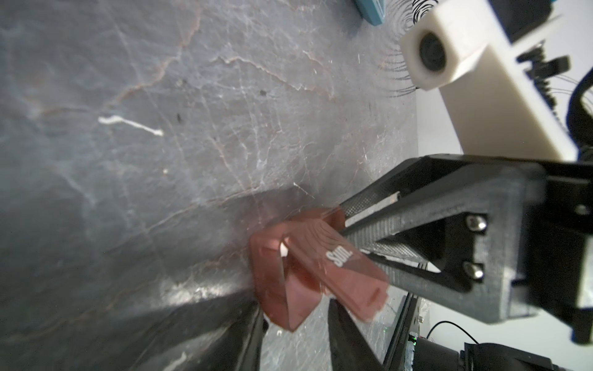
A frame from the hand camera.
i need the depth for the point at <470, 170>
Round it.
Answer:
Approximately 9 centimetres
Report the depth value at the point at <530, 68>. Round it.
Answer:
Approximately 9 centimetres
please estimate depth for the point at <282, 256>
Round it.
Answer:
Approximately 9 centimetres
20 centimetres: is the point at <505, 303> farther than that from the camera? Return a boolean.
Answer:
False
How far away from the viewer does the point at <250, 71> sit? Round it.
Answer:
Approximately 10 centimetres
From where this photo was taken, how far away is the point at <227, 279>? Round it.
Answer:
Approximately 9 centimetres
Depth of the point at <523, 15> from the viewer? Round it.
Answer:
Approximately 9 centimetres
